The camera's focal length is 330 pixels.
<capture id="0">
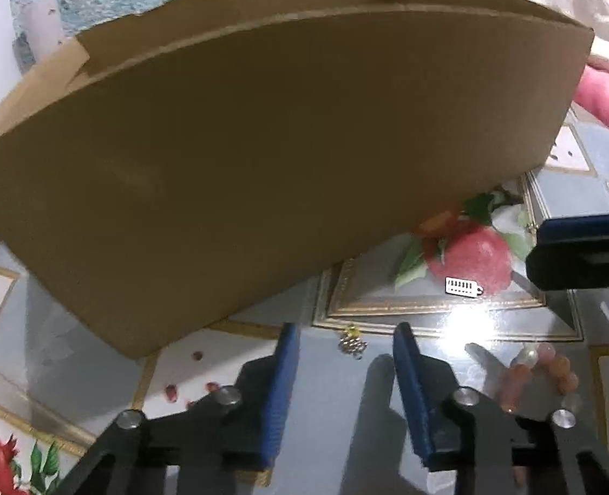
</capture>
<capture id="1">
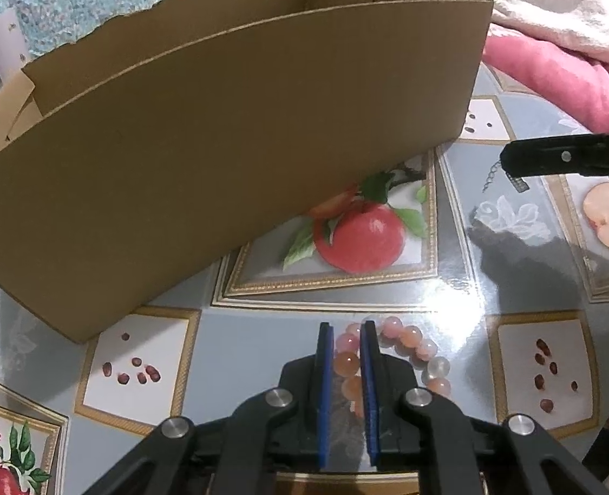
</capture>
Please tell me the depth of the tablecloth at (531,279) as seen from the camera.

15.2 centimeters.

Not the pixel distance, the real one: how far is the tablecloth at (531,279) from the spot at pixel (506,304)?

2.5 centimeters.

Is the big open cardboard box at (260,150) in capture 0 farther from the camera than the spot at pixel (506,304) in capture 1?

No.

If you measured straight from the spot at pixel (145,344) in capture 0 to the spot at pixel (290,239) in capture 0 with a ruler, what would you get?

8.0 centimeters.

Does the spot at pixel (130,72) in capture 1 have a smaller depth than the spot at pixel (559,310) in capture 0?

Yes.

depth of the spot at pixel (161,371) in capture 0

13.2 centimeters.

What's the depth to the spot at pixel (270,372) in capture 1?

14.0 centimeters.

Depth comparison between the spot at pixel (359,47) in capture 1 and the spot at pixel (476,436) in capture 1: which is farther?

The spot at pixel (359,47) in capture 1.

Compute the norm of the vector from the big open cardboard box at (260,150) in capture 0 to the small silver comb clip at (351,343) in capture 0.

8.6 centimeters.

